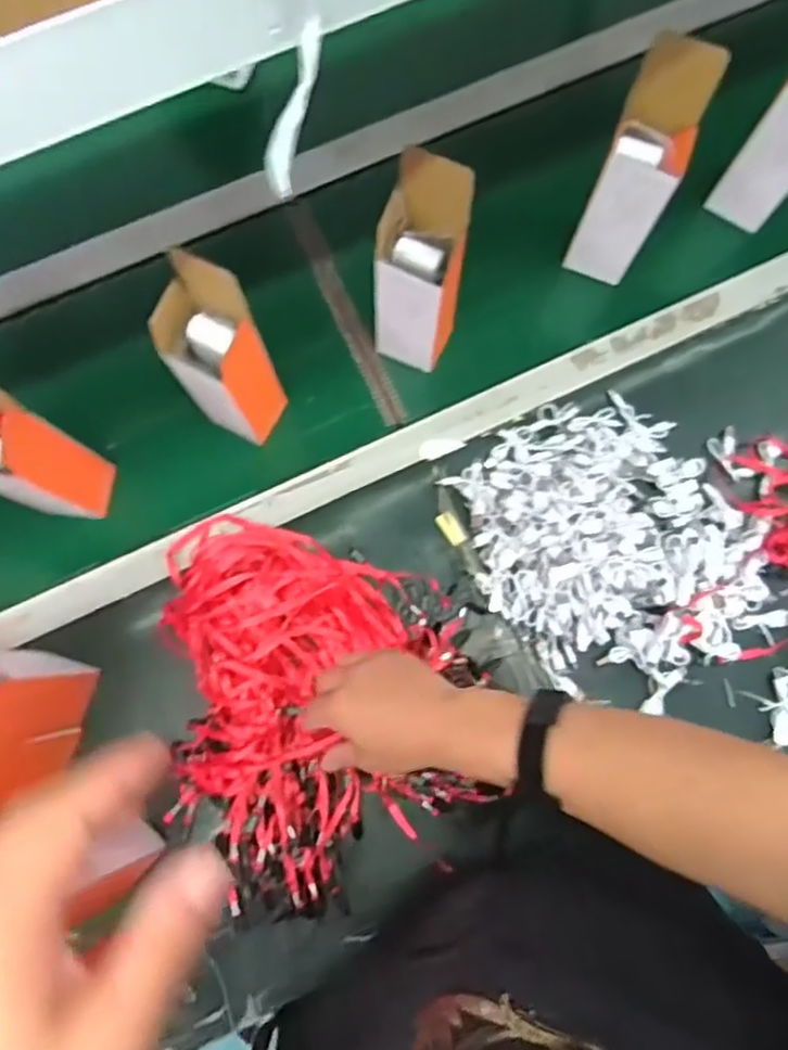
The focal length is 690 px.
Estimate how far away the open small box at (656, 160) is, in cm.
66.5
